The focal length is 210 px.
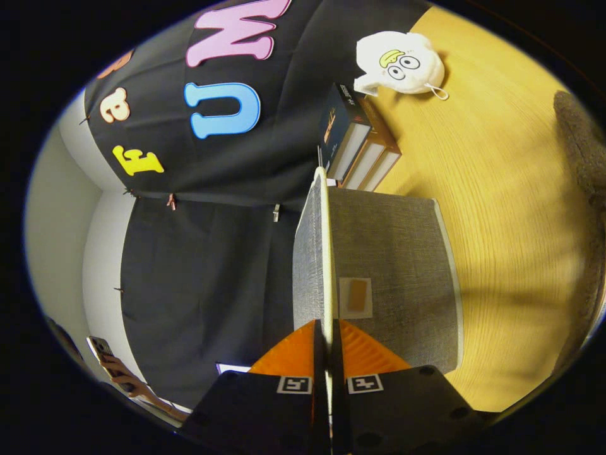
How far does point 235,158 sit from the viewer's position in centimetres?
92.5

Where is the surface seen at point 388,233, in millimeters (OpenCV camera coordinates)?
(87, 7, 199)

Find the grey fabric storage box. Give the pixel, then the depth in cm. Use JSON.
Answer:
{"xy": [399, 253], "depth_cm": 19.1}

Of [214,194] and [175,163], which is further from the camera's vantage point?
[214,194]

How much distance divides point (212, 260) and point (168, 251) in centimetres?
33.4

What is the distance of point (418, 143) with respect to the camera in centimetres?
28.8

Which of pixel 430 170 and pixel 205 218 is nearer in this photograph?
pixel 430 170

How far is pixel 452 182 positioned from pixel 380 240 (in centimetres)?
15.3

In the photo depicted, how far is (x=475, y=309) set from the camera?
0.529 ft

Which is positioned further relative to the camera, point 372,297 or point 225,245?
point 225,245

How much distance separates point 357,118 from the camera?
29.9cm

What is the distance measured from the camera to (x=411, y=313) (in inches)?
6.44

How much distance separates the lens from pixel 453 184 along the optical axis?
0.220 m

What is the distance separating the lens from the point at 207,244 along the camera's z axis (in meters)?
1.135

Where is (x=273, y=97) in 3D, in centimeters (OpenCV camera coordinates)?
(-12.6, -53.7, 60.1)

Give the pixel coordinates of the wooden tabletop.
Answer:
[506, 208]

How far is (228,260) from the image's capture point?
3.642ft

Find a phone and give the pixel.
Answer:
(100, 346)

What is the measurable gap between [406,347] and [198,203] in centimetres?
136.9

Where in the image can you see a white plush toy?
[403,63]

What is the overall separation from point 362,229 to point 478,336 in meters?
0.209
